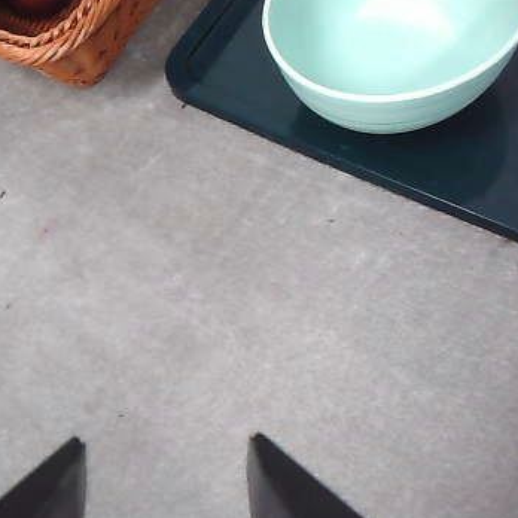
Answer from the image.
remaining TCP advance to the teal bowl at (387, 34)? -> 29.0 centimetres along the approach axis.
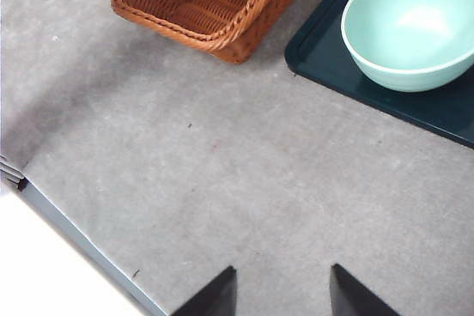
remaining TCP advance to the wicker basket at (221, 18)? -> 38.7 centimetres along the approach axis.
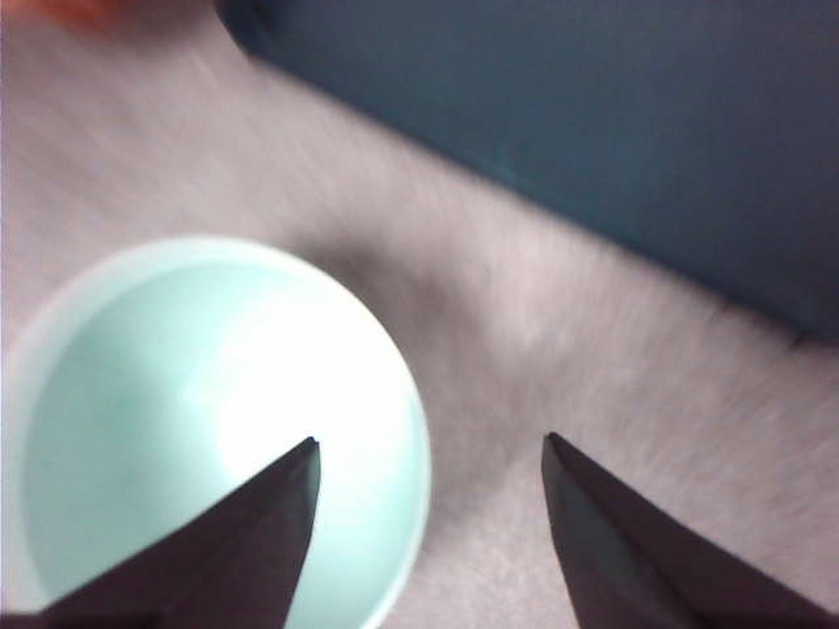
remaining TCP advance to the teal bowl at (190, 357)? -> 8.0 centimetres along the approach axis.
